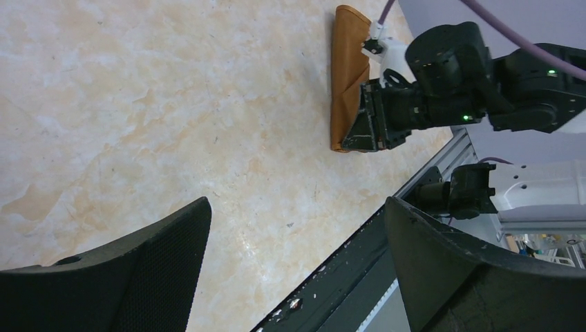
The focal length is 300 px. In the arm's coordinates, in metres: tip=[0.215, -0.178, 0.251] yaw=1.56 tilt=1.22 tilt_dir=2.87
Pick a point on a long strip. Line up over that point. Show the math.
Long strip: at (347, 69)
Going straight down, the gripper lands at: (179, 228)
Error right in the picture ≈ 0.244 m
Error up in the picture ≈ 0.278 m
Picture right, in the arm's axes = (cos(yaw), sin(yaw)) = (cos(1.56), sin(1.56)) = (0.011, 1.000)
Picture up, in the arm's axes = (-sin(yaw), cos(yaw)) = (-1.000, 0.011)
Move = error right × picture right + error up × picture up = 0.244 × (0.011, 1.000) + 0.278 × (-1.000, 0.011) = (-0.275, 0.247) m
Target = tip + move = (0.215, -0.178) + (-0.275, 0.247) = (-0.060, 0.069) m
Distance to move = √((-0.275)² + 0.247²) = 0.370 m
Already lined up (within 0.02 m)? 0.370 ≥ 0.02, so no
